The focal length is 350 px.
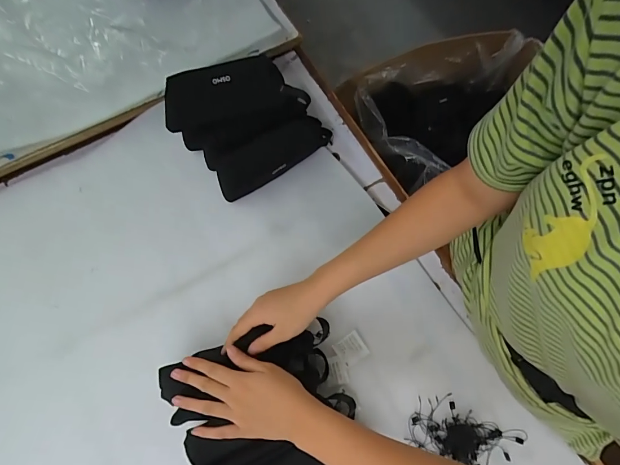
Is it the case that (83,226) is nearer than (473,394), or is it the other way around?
(473,394)

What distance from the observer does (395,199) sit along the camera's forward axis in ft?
1.978

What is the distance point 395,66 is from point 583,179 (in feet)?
2.597

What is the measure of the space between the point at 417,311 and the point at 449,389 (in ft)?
0.384

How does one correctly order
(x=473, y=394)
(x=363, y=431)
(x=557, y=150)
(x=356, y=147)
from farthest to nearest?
(x=356, y=147)
(x=473, y=394)
(x=363, y=431)
(x=557, y=150)

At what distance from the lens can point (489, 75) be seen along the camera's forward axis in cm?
103.4

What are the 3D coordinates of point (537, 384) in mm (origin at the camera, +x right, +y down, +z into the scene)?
(257, 171, 395)

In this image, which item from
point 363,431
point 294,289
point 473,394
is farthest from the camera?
point 473,394

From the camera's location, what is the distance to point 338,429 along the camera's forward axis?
346mm

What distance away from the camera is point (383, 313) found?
1.765 ft

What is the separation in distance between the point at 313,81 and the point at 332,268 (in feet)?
1.344

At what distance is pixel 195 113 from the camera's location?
1.730ft

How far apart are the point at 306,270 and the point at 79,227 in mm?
387

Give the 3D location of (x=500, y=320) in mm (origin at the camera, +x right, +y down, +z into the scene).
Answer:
(212, 98, 389)

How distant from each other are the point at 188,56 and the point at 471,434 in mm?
716

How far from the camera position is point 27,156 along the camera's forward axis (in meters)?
0.595

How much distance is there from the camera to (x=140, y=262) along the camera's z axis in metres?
0.575

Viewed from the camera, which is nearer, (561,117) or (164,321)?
(561,117)

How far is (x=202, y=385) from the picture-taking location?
1.399ft

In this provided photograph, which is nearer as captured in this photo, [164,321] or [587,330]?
[587,330]

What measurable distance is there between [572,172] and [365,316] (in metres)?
0.364

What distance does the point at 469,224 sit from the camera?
396 mm

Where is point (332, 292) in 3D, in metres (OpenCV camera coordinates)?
(0.028, 0.073, 0.431)
